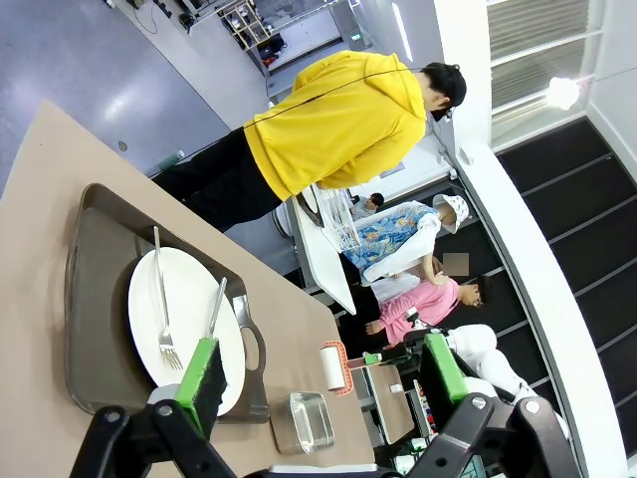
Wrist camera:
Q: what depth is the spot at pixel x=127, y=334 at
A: 39.6cm.
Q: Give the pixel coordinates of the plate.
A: x=184, y=319
